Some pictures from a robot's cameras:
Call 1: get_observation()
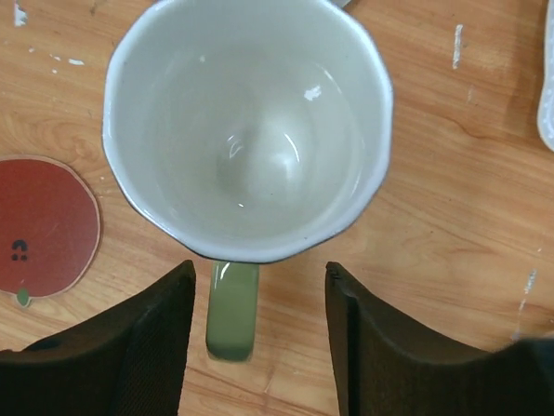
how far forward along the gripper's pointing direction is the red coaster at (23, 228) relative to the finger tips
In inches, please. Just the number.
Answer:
2.4
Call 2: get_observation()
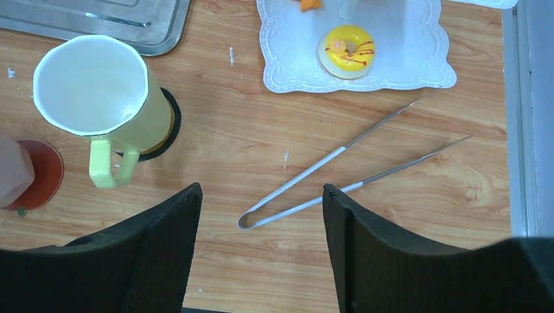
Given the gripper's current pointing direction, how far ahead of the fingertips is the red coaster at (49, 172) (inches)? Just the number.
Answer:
3.9
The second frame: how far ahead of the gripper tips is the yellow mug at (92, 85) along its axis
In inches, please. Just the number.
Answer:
5.1
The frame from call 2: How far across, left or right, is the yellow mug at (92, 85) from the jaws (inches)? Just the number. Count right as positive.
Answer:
-6.3
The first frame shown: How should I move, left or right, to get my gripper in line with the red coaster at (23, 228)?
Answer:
left
